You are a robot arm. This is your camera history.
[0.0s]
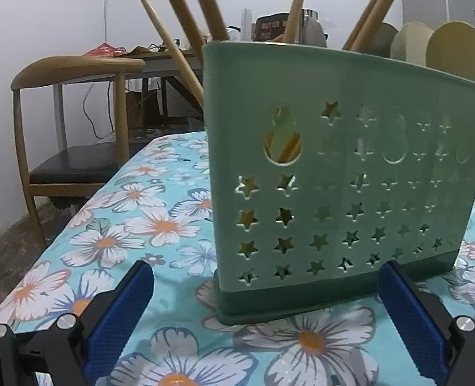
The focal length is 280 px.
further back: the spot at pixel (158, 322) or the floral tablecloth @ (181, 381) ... the spot at pixel (158, 322)
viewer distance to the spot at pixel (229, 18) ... 72.4 inches
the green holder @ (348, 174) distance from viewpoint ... 4.8 inches
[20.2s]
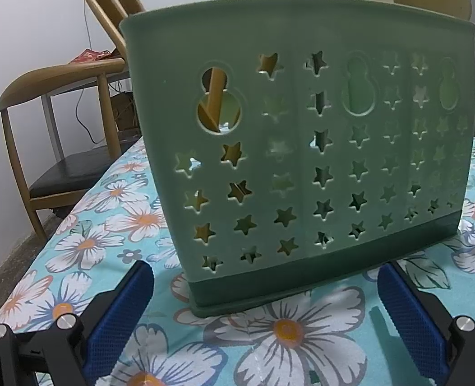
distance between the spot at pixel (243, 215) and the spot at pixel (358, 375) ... 3.2 inches
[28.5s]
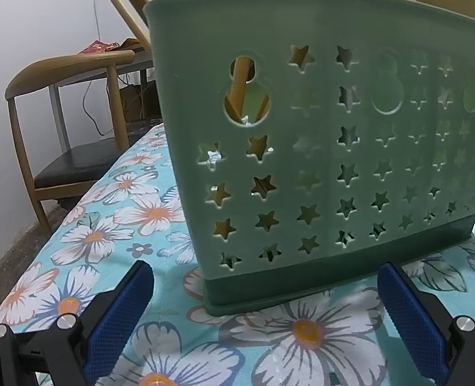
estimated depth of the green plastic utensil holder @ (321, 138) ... 4.0 inches
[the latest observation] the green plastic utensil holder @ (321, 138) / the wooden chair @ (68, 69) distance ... 25.0 inches
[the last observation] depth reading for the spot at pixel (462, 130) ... 4.1 inches
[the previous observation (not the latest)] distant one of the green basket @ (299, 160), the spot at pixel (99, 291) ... the spot at pixel (99, 291)
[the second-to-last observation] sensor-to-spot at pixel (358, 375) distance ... 3.2 inches
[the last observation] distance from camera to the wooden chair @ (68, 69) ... 19.7 inches
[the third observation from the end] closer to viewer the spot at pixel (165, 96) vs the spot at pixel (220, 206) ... the spot at pixel (220, 206)
